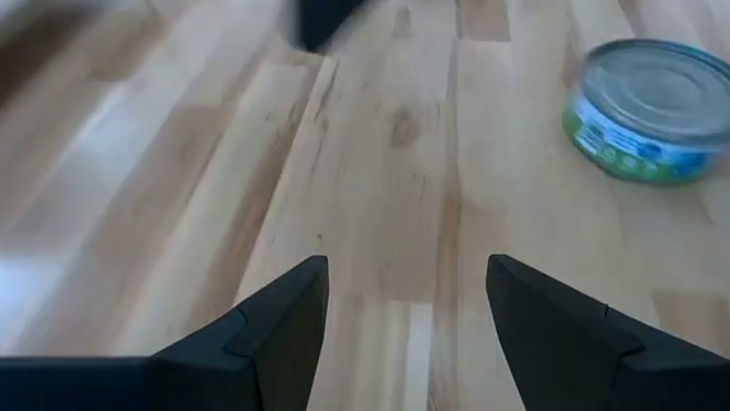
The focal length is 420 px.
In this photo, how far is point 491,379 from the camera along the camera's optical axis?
0.522ft

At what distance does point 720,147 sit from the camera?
0.187 metres

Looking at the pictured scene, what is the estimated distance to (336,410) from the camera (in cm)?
15.6

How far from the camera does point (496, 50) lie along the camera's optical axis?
0.950ft

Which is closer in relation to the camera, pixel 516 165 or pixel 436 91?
pixel 516 165

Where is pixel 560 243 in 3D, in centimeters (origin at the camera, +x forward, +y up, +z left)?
(19.3, -1.8, -9.2)

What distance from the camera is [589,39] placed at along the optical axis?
293 mm

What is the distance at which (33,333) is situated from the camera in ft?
0.598

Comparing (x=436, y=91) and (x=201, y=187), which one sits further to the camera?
(x=436, y=91)

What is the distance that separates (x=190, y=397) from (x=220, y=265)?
0.538ft

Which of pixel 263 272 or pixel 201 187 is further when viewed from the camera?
pixel 201 187

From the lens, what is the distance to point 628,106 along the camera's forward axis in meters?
0.202

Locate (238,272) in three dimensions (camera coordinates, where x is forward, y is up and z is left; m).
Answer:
(0.195, -0.031, 0.059)

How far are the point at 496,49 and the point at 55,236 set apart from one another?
0.291 metres

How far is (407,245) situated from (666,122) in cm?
13.8

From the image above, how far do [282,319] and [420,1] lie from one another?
33.0cm

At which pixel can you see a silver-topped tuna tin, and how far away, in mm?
(661, 108), 200 mm

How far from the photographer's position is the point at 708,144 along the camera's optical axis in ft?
0.608
